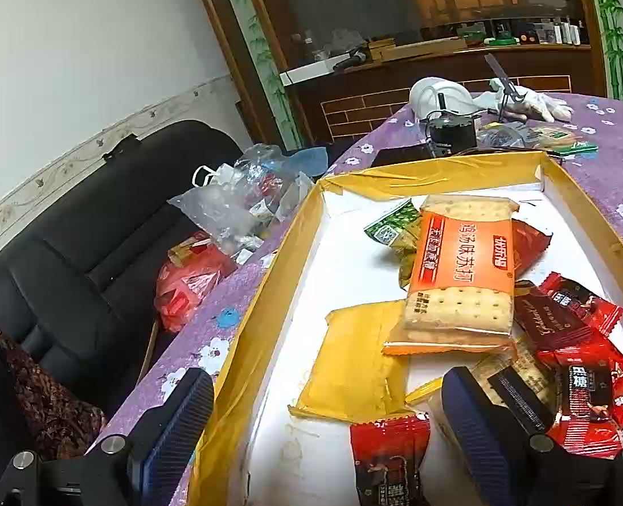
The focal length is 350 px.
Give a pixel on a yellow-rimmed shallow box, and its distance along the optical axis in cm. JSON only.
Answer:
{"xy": [253, 314], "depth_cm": 20.6}

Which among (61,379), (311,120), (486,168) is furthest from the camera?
(311,120)

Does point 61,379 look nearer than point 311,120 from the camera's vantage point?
Yes

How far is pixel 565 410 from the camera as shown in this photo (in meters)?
0.098

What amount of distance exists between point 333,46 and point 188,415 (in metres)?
1.617

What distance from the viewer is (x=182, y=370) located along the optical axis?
0.736 feet

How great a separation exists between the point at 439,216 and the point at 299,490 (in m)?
0.174

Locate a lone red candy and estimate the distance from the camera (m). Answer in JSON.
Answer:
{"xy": [393, 479], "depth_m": 0.125}

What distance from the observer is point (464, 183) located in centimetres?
30.9

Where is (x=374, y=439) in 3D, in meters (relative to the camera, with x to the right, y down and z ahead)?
(0.028, 0.085, 0.143)

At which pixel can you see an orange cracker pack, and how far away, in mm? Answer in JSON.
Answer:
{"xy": [464, 274], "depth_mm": 169}

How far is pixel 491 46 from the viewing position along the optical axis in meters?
0.948

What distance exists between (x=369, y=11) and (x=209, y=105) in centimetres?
89.5

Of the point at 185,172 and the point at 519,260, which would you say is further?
the point at 185,172

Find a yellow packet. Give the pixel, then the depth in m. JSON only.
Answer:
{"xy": [356, 359], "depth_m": 0.168}

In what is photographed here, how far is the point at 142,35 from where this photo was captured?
125.0cm

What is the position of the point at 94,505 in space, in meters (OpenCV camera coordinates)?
(-0.045, 0.049, 0.046)

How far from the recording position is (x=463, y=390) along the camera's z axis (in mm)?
91

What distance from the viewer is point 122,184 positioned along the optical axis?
1.032 meters

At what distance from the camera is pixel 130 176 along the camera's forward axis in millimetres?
1062

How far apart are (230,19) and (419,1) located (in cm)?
84.4

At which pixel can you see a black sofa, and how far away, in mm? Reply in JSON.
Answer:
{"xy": [77, 257], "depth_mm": 850}
